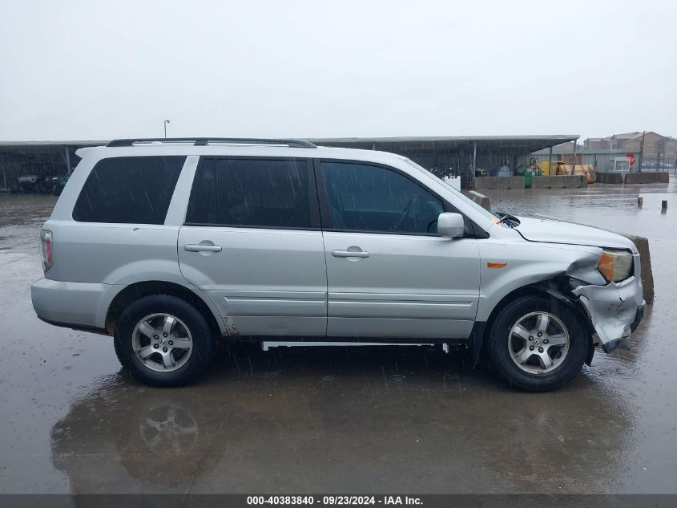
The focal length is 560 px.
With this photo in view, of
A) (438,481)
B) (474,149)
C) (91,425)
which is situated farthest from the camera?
(474,149)

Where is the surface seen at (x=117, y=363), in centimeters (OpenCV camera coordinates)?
(-205, 101, 517)

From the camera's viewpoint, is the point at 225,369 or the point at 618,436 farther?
the point at 225,369

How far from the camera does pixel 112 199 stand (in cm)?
455

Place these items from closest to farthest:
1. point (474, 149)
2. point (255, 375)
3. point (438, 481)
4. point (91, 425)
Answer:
1. point (438, 481)
2. point (91, 425)
3. point (255, 375)
4. point (474, 149)

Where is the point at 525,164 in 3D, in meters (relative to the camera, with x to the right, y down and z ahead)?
(15.70, -7.51, 46.66)

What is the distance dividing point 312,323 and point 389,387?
839 millimetres

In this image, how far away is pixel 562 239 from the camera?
4402mm

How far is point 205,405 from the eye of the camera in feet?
13.9

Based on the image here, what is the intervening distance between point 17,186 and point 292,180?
43.3 metres

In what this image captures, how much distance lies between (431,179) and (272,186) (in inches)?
51.0

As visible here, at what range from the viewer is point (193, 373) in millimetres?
4516

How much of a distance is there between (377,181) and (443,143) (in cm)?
3484

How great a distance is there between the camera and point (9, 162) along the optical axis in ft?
137

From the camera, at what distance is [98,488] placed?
318cm

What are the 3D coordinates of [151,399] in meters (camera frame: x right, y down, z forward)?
(-1.47, 1.14, 4.38)

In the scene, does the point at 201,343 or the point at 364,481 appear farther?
the point at 201,343

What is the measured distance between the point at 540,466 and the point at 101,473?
8.68 feet

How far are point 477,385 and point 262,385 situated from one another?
69.7 inches

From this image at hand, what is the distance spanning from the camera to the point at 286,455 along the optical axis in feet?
11.5

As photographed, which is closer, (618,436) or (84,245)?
(618,436)

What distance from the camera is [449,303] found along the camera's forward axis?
4324 millimetres

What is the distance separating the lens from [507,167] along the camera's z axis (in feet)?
130
